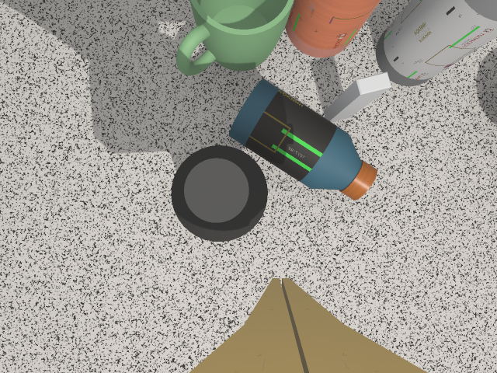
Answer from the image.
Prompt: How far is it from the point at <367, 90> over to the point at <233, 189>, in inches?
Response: About 4.7 in.

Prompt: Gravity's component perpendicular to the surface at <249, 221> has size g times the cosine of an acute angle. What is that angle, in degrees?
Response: About 58°.

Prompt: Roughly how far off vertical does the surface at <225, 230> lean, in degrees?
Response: About 32°.

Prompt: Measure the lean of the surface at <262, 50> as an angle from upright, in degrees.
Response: About 4°.

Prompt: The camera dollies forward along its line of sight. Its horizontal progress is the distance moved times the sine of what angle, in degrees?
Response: About 4°.

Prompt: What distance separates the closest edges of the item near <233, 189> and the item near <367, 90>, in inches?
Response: About 3.2 in.

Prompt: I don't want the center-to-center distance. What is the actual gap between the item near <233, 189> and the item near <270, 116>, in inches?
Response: About 0.5 in.

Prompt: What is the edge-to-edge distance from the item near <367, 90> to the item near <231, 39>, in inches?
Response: About 2.5 in.

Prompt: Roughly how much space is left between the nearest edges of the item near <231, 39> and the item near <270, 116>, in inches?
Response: About 0.7 in.

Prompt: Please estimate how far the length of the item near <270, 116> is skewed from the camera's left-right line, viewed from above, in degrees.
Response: About 33°.

